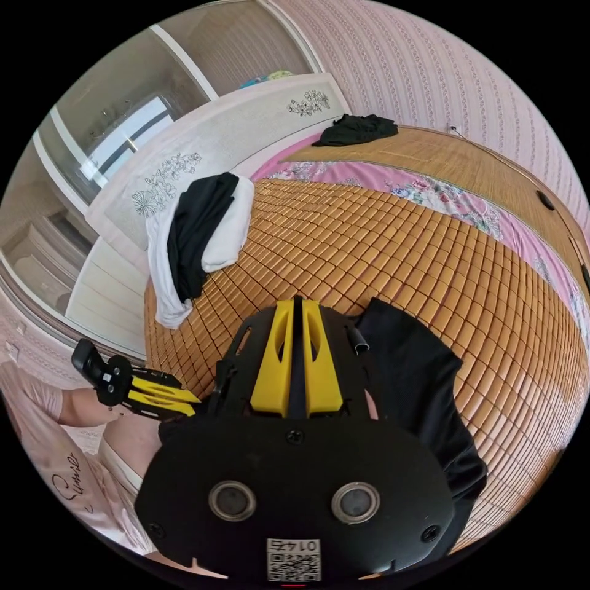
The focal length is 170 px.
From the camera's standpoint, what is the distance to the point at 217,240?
0.386 metres

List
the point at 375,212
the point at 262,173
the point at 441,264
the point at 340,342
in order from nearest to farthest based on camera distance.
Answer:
the point at 340,342 < the point at 441,264 < the point at 375,212 < the point at 262,173

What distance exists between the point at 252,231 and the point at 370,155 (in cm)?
56.3

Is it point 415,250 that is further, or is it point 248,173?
point 248,173

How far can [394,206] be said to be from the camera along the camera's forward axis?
333mm

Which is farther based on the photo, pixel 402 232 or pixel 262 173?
pixel 262 173

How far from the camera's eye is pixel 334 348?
0.262ft

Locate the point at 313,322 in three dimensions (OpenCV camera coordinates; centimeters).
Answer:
(1.0, 1.3, 9.8)

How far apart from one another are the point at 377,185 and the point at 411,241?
240mm

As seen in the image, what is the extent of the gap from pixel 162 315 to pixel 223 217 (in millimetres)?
326

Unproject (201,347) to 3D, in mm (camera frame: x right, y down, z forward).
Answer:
(-210, 106, 341)

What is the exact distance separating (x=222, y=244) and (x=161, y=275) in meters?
0.164

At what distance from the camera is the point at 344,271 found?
0.302m

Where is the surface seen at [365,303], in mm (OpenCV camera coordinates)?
(112, 5, 260)

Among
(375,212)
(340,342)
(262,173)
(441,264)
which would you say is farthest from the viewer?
(262,173)

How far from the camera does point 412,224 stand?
296 mm

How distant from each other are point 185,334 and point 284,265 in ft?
0.997

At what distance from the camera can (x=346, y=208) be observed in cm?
38.1

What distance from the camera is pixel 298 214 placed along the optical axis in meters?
0.440

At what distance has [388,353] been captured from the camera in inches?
8.14

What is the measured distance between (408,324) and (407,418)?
12.8 cm

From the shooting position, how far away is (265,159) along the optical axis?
75.7 cm
